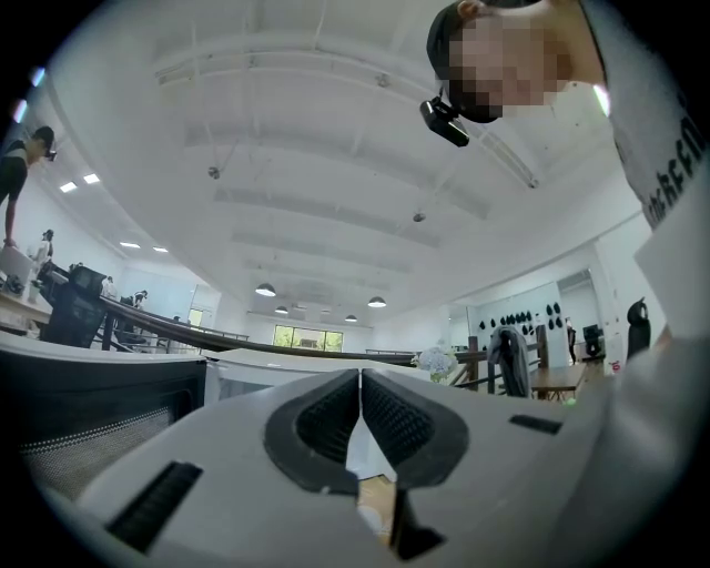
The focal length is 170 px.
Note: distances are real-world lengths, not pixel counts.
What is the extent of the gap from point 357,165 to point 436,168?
1.245 m

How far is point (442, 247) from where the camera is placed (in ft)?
13.199

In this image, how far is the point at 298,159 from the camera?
7.259ft

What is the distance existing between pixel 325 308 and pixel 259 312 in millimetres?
2708

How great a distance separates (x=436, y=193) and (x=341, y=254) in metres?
2.852

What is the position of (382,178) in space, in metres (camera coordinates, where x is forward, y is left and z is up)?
(2.397, -0.400, 1.692)

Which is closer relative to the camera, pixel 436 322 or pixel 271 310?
pixel 436 322

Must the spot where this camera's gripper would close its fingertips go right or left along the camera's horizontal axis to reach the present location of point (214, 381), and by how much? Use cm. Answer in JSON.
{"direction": "left", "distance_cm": 22.9}

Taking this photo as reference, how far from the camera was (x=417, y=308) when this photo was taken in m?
4.713

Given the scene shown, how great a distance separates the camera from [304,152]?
77.45 inches

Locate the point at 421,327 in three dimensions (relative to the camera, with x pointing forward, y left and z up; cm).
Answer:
(466.9, -188.7, -132.0)

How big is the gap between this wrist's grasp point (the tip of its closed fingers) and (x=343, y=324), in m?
6.942

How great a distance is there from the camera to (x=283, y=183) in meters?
2.665

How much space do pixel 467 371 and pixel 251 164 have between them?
18.419 feet

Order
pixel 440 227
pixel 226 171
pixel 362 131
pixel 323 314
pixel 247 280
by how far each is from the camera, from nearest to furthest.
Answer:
pixel 362 131, pixel 226 171, pixel 440 227, pixel 247 280, pixel 323 314

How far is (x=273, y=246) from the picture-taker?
4.195 m

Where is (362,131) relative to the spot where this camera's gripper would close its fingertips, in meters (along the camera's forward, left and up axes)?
(1.668, -0.059, 2.097)

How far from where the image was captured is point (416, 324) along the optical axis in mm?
4865

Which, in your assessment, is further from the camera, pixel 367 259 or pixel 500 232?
pixel 367 259

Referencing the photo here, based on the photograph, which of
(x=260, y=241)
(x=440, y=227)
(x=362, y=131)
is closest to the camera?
(x=362, y=131)

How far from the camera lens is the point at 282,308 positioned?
6.035 m

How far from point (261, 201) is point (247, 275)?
340.9cm

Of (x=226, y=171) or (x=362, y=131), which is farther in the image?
(x=226, y=171)

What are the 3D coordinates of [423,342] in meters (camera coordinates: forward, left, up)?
(4.454, -1.893, -1.694)

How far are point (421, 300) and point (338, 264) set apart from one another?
2639mm

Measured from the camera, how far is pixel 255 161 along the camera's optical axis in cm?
216.1

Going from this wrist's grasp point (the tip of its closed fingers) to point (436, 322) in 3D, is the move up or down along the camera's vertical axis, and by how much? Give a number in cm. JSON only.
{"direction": "down", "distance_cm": 99.2}
